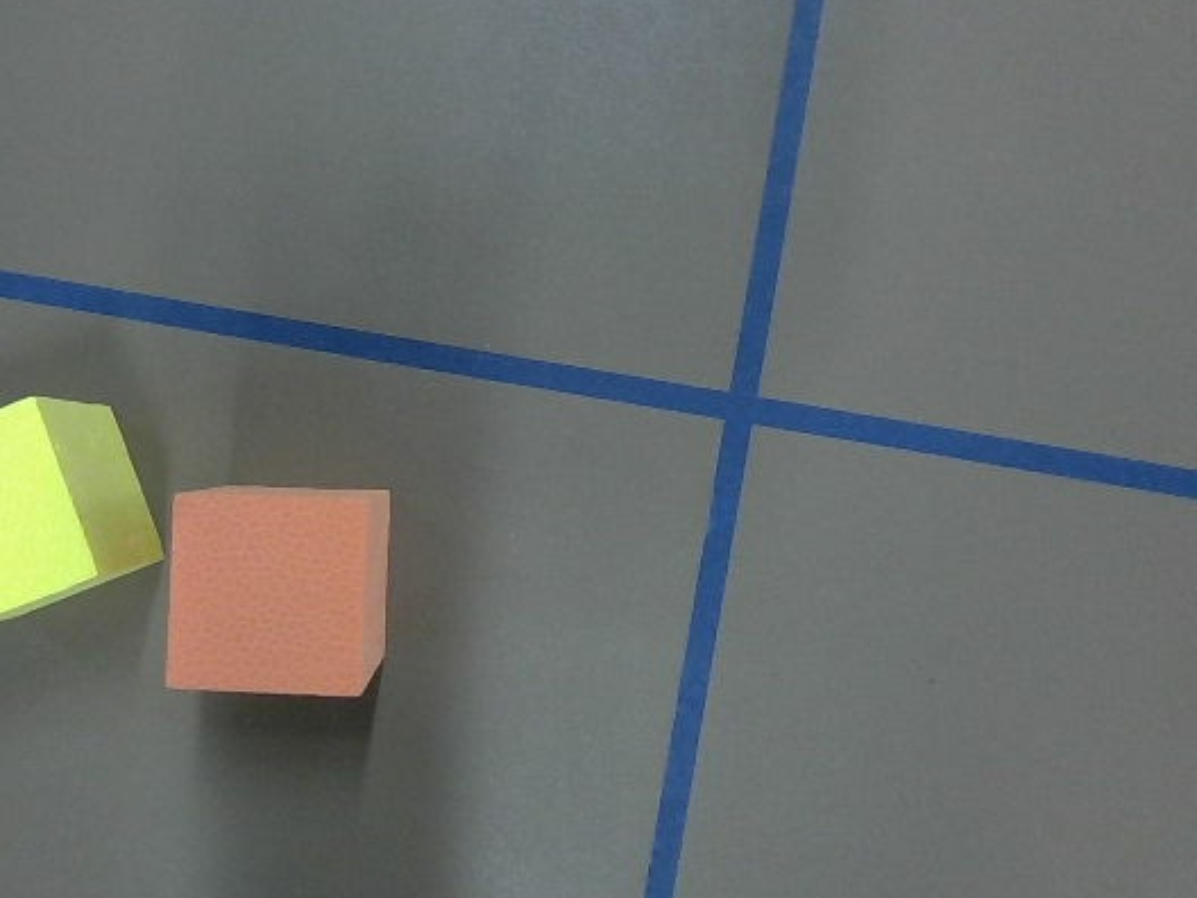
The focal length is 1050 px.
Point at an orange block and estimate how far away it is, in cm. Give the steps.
Pixel: (277, 570)
Edge pixels: (274, 693), (281, 489)
Size in the image = sqrt((281 - 274)^2 + (693 - 489)^2) = 204 px
Physical size ≈ 6.2 cm
Depth = focal length * physical size / size in the image = 1050 * 6.2 / 204 = 31.9 cm
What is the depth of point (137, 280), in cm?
38.8
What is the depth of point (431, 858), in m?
0.379
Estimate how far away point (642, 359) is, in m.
0.378
